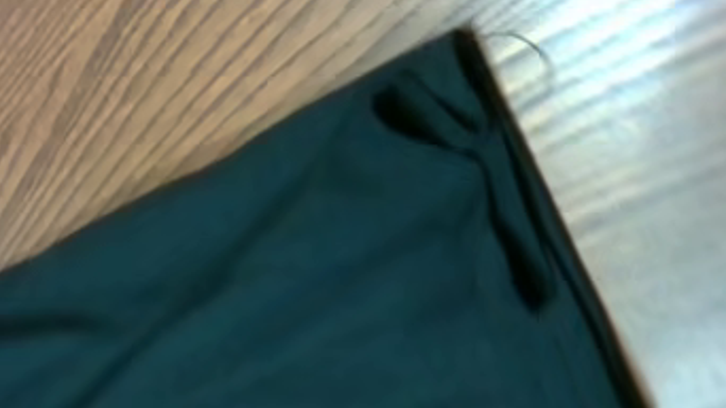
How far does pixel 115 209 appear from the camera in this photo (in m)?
0.403

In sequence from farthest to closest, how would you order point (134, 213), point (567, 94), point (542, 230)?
point (134, 213) → point (542, 230) → point (567, 94)

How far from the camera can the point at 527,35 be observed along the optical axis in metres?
0.252

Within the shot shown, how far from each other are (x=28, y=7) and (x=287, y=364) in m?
0.233

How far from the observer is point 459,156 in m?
0.269

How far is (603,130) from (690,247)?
54 mm

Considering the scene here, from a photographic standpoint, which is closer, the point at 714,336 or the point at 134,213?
the point at 714,336

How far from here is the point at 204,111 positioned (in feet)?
1.126

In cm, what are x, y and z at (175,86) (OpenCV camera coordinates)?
(-9.1, -5.7, 34.7)

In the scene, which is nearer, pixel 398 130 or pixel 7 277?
pixel 398 130

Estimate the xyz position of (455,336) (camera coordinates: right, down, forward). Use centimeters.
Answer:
(4.3, 6.2, 31.7)

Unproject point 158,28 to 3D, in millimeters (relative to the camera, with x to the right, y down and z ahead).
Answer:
(-97, -83, 338)

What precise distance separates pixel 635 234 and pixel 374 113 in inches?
4.44

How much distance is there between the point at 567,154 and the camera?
26.0 centimetres

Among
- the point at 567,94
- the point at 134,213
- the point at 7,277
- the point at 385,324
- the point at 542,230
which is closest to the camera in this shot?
the point at 567,94

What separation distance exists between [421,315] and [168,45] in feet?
0.577

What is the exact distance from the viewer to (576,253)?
0.273 meters

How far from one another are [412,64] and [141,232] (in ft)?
0.634

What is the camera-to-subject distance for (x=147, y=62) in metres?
0.350

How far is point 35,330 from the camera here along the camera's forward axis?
0.467 metres

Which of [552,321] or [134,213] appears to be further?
[134,213]

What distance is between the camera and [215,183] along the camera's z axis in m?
0.345

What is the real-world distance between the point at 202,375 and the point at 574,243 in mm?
239
